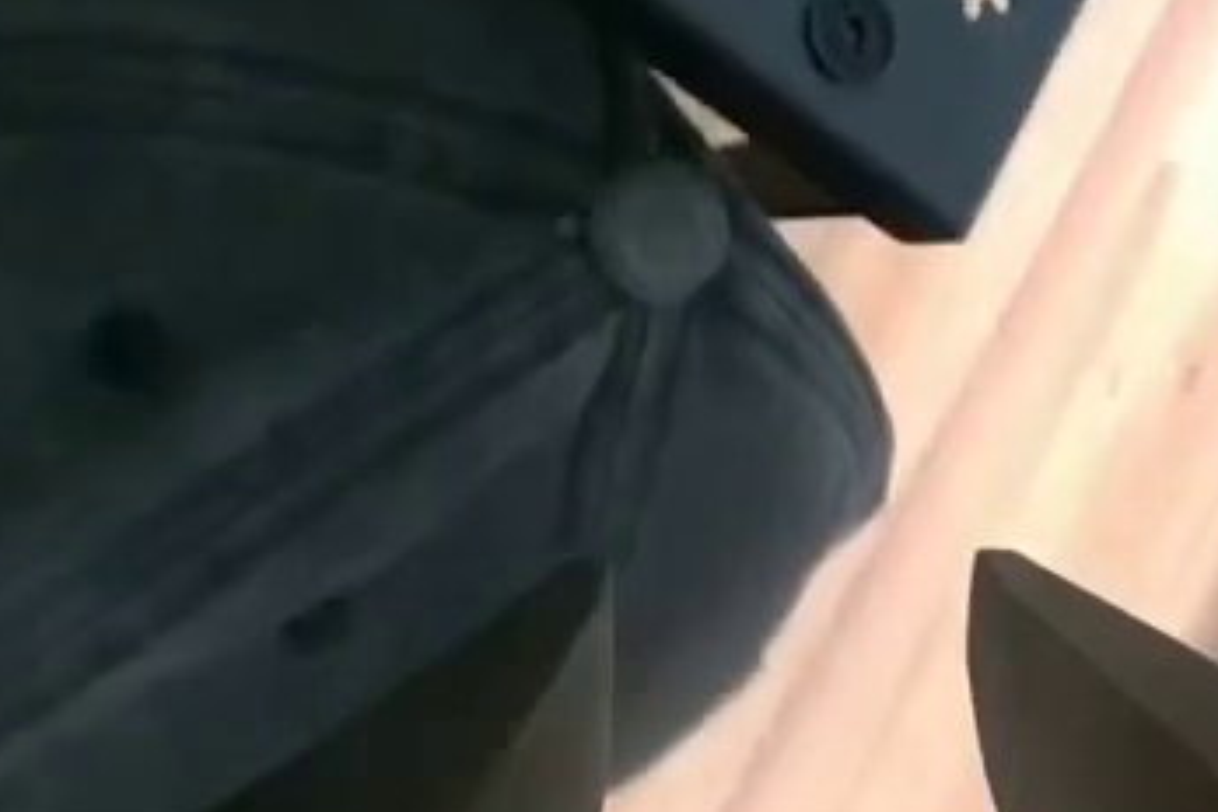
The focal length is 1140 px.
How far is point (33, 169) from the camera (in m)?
0.132
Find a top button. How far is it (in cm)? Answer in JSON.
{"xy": [649, 225], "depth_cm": 13.7}
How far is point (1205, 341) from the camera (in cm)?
31.9
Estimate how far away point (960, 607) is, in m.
0.295
